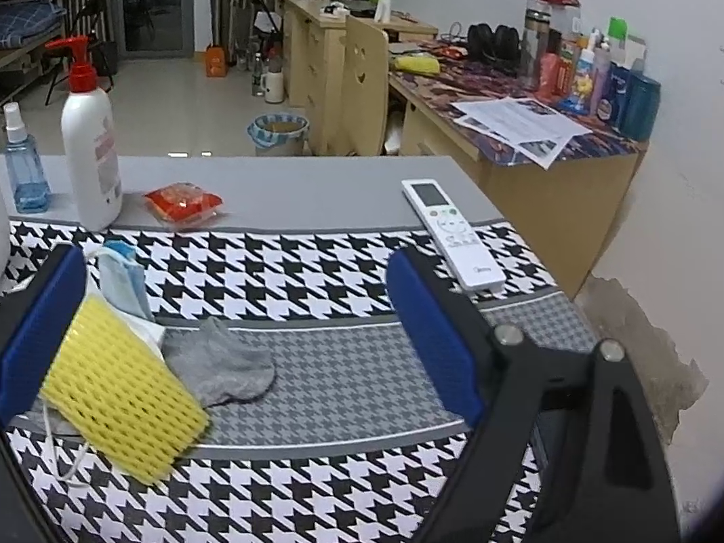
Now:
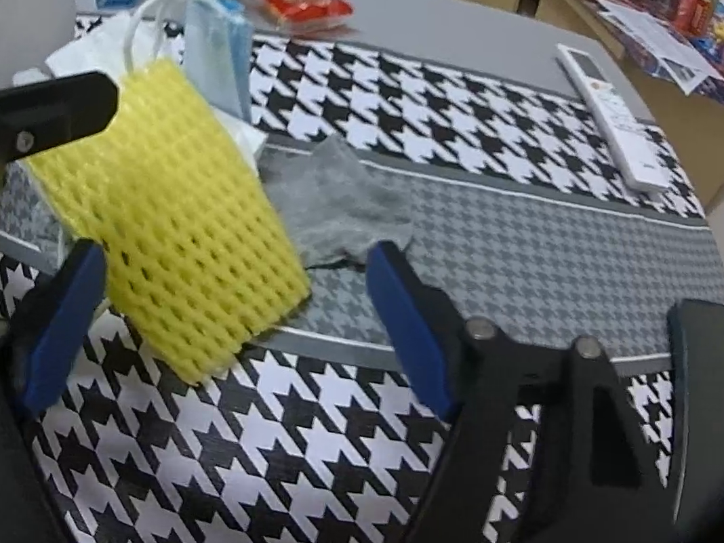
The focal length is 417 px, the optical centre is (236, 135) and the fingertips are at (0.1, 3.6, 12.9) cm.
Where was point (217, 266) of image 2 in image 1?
[148, 416]
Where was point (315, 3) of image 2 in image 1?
[191, 201]
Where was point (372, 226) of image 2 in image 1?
[244, 375]
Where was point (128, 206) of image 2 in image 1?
[90, 391]
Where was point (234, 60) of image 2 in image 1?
[134, 287]
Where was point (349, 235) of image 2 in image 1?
[228, 384]
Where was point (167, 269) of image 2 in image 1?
[119, 422]
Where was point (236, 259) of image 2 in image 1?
[158, 410]
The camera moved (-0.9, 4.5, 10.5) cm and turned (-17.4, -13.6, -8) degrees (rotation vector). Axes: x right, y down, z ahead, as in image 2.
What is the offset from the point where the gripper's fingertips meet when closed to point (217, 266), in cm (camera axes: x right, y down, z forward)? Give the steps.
In image 1: (148, 416)
Lens distortion: too large to triangulate
Depth ≈ 14.4 cm
Right of the camera ≈ -0.7 cm
Down from the camera ≈ 4.7 cm
From the fingertips = (right, down, depth) − fingertips = (-0.7, 4.7, 14.4) − (0.1, 3.6, 12.9) = (-0.8, 1.1, 1.5) cm
If I closed now, would that point be between the fingertips? maybe
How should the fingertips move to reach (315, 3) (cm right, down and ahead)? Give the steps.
In image 1: (191, 201)
Lens distortion: too large to triangulate
Depth ≈ 32.2 cm
Right of the camera ≈ 6.4 cm
Down from the camera ≈ -10.7 cm
From the fingertips = (right, down, depth) − fingertips = (6.4, -10.7, 32.2) − (0.1, 3.6, 12.9) = (6.3, -14.3, 19.3) cm
If I closed now, would that point be between the fingertips? no
